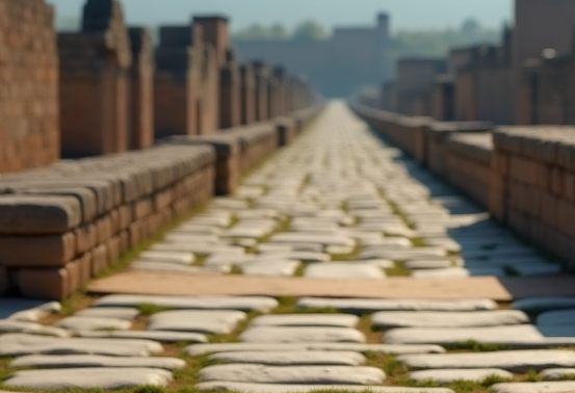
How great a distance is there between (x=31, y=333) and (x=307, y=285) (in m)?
2.24

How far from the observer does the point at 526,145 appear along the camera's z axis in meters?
10.3

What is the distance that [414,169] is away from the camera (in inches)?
831

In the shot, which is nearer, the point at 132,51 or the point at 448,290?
the point at 448,290

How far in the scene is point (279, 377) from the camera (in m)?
5.46

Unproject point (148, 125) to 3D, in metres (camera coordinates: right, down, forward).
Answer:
(-2.24, -1.15, 19.20)

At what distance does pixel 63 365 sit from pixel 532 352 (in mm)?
2278

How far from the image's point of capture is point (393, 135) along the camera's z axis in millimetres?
30965

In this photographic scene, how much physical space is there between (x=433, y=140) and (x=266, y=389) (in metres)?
15.1

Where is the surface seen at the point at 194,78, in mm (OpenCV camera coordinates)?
(-1733, -2213, 22322)

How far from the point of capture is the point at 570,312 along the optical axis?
700cm

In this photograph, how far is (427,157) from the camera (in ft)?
69.0

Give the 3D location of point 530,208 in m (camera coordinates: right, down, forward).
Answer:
(2.12, 0.10, 10.39)

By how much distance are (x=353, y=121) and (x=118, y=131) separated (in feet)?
115

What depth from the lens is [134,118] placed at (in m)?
18.7

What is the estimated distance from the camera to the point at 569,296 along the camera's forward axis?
7491 mm

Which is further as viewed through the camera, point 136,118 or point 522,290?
point 136,118

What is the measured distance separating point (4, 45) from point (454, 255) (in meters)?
5.98

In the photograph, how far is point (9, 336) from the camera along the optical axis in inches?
251

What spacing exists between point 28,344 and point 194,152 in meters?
7.83

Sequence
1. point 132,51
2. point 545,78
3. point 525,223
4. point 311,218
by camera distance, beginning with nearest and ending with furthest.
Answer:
point 525,223 < point 311,218 < point 132,51 < point 545,78

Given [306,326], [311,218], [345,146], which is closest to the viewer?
[306,326]

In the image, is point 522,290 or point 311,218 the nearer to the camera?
point 522,290
